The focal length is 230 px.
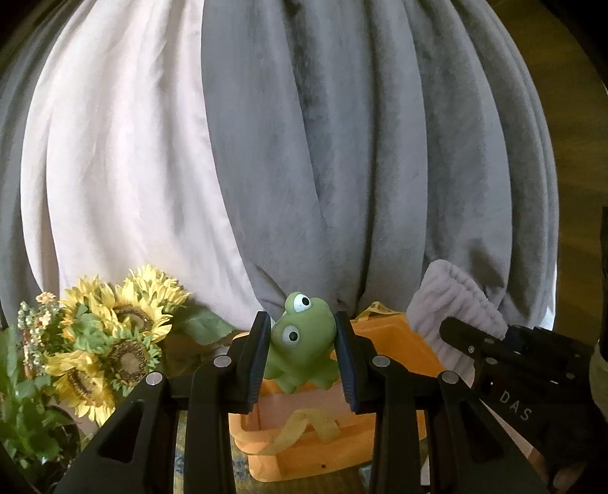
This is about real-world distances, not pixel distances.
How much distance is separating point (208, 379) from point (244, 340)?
1.15 inches

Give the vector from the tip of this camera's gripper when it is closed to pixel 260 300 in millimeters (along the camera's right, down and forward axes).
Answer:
(-82, 50, 334)

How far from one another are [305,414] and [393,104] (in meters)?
0.417

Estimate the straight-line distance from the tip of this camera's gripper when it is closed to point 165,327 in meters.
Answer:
0.183

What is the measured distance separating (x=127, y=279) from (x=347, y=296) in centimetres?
35.5

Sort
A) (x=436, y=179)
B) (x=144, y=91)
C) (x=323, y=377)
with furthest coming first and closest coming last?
(x=436, y=179) → (x=144, y=91) → (x=323, y=377)

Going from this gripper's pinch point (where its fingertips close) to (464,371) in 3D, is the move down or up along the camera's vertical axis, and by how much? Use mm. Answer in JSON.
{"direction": "down", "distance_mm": 43}

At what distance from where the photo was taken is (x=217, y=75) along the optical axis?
272 mm

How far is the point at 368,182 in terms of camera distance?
354 millimetres

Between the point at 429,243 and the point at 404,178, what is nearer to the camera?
the point at 404,178

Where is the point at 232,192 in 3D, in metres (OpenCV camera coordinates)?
(-0.108, -0.103, 0.347)

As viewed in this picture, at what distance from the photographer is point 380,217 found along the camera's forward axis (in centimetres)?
35.1

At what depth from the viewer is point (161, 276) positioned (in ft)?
0.957

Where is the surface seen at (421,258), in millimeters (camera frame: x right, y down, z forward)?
(218, 1, 382)

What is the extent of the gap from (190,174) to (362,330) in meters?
0.387

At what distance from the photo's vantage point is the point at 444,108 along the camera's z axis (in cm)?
30.0

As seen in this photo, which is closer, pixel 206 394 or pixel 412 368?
pixel 206 394

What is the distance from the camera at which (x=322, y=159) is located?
1.025 feet

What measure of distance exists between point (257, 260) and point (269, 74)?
11.65 inches

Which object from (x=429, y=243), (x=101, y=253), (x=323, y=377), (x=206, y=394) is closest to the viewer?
(x=206, y=394)

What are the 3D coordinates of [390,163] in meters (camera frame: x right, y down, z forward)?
(0.137, -0.145, 0.319)

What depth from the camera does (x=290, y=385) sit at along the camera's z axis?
0.378 feet

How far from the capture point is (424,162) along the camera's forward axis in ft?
1.020

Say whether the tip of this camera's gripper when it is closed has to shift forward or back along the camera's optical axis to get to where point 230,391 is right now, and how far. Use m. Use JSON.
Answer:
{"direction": "back", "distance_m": 0.063}

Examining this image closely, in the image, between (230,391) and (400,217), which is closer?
(230,391)

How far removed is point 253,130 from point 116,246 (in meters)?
0.290

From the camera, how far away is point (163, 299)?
25.8 cm
